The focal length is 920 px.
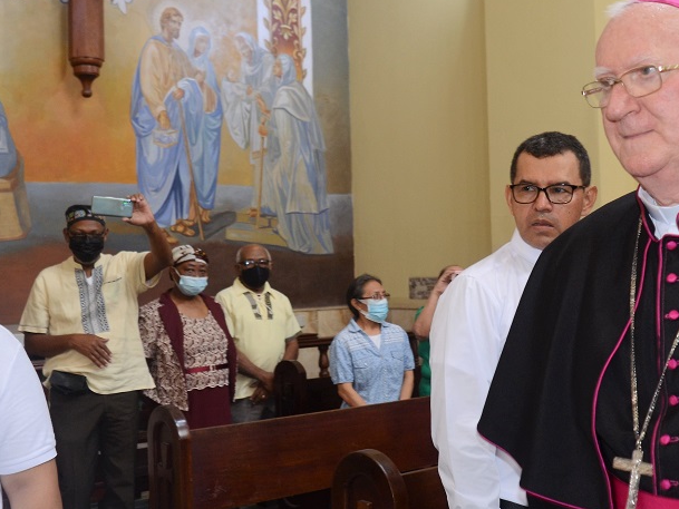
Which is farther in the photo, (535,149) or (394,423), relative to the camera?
(394,423)

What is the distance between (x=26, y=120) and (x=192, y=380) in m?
3.32

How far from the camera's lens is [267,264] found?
6827 mm

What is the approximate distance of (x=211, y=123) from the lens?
8838 mm

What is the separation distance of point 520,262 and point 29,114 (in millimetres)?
6117

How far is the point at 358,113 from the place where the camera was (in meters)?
9.74

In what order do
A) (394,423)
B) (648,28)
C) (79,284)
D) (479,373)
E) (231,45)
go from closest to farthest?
(648,28) < (479,373) < (394,423) < (79,284) < (231,45)

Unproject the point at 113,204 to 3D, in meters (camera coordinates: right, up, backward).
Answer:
(-1.11, 0.25, -4.66)

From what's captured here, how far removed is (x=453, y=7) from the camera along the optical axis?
892cm

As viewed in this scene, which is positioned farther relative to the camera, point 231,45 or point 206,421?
point 231,45

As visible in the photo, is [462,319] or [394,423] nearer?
[462,319]

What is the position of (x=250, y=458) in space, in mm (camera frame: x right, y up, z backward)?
(-387, -891, -4042)

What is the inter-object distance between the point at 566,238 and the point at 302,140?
7.36 m

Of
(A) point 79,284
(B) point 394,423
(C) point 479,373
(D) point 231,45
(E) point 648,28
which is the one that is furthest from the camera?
(D) point 231,45

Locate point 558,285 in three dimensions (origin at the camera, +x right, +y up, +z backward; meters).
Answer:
(0.51, -0.07, -2.10)

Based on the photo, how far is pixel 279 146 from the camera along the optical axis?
9216 millimetres

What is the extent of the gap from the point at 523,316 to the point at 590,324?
257 mm

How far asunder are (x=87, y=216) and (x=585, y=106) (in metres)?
3.34

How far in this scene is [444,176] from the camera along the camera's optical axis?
901 centimetres

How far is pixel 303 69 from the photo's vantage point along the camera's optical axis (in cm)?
945

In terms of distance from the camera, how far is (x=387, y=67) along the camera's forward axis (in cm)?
944

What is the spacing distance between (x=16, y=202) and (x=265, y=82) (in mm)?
2717

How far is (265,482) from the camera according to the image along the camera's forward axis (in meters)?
4.06
